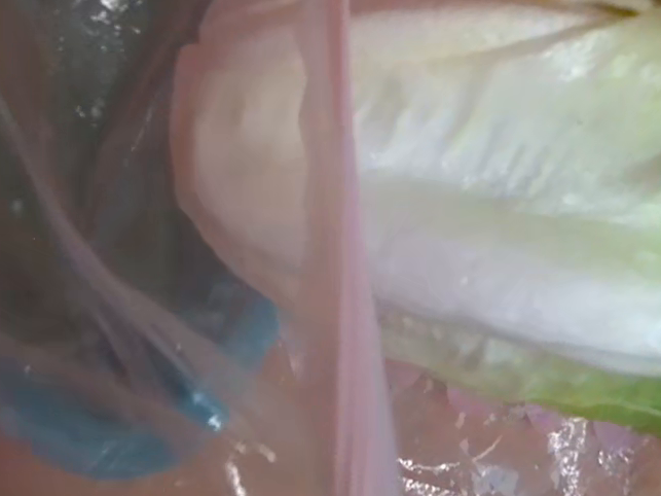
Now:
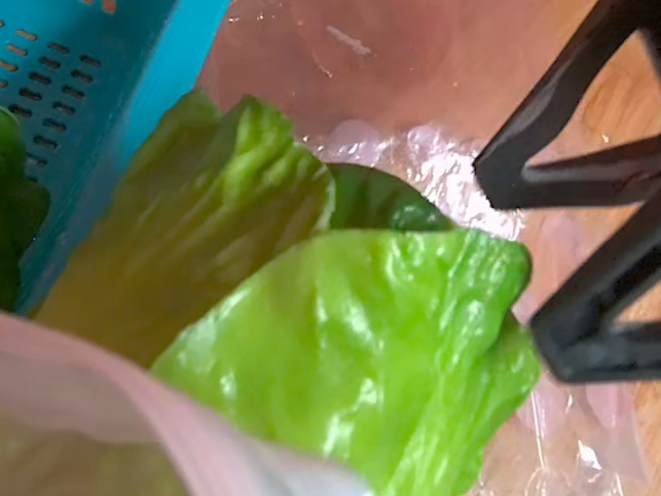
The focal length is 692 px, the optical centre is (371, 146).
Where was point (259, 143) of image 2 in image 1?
hidden
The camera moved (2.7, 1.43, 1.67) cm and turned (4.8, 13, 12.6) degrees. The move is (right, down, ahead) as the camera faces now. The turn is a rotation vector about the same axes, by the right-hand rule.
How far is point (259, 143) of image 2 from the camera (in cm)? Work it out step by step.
In image 1: hidden, so can't triangulate
Depth by eye: about 15.6 cm
